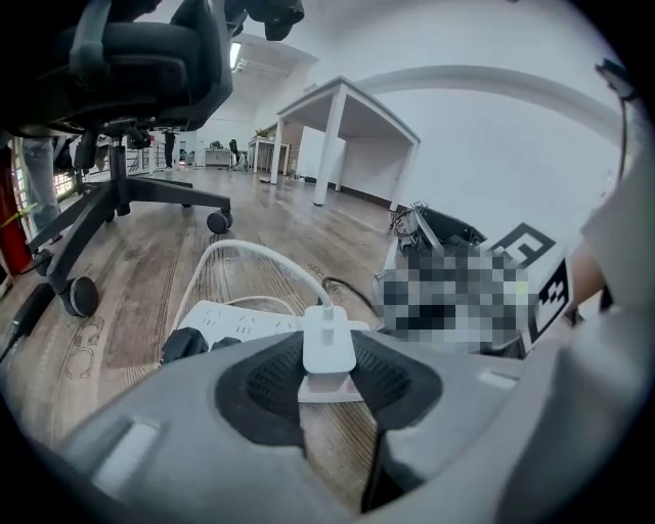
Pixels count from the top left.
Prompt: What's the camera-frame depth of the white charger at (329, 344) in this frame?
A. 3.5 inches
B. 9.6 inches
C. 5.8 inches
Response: A. 3.5 inches

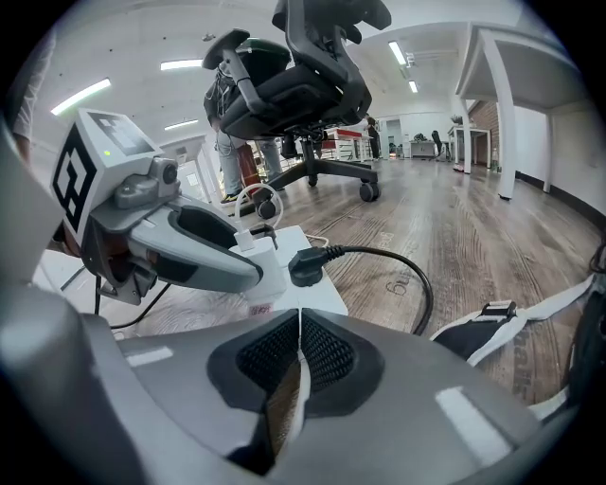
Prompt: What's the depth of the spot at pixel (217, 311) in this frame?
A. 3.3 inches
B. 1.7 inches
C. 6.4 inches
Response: C. 6.4 inches

